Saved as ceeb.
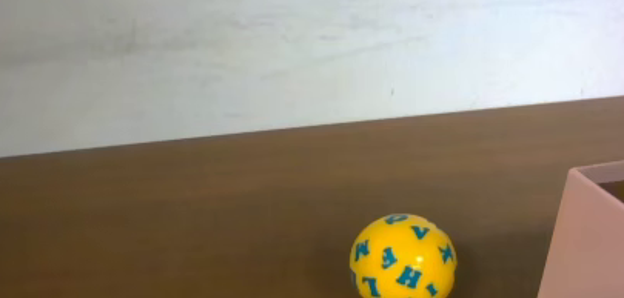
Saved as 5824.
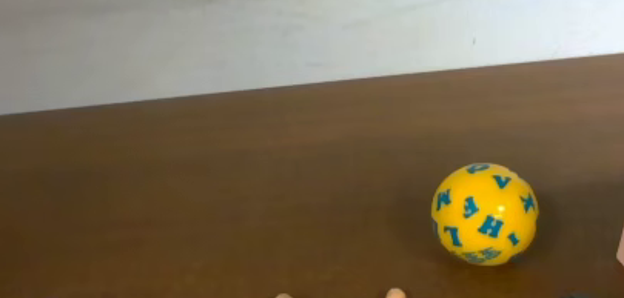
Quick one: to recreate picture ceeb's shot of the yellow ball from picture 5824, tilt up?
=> yes
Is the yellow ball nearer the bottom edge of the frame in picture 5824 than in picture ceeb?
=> no
